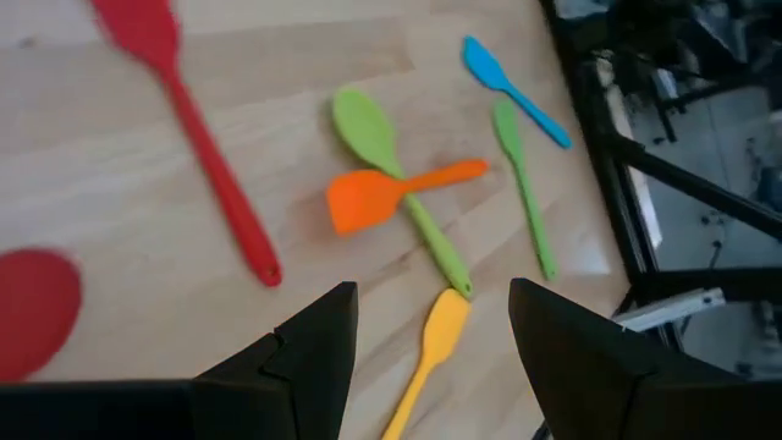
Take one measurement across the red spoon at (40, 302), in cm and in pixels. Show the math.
Physical span ≈ 5.2 cm
Edge pixels: (40, 249), (40, 367)
Apparent span = 367 - 249 = 118 px
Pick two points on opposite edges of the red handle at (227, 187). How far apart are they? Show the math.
Physical span ≈ 13.7 cm
Edge pixels: (171, 68), (274, 285)
Apparent span = sqrt((274 - 171)^2 + (285 - 68)^2) = 240 px
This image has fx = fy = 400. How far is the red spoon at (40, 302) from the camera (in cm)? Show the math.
Distance = focal length * physical span / apparent span = 400 * 5.2 / 118 = 17.6 cm
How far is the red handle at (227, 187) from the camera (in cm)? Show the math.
Distance = focal length * physical span / apparent span = 400 * 13.7 / 240 = 22.8 cm
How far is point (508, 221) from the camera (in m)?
0.41
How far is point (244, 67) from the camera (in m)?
0.25
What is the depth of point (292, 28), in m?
0.28
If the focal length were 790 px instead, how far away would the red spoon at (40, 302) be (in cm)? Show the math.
Distance = focal length * physical span / apparent span = 790 * 5.2 / 118 = 34.8 cm
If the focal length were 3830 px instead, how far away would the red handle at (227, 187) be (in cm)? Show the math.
Distance = focal length * physical span / apparent span = 3830 * 13.7 / 240 = 218.6 cm
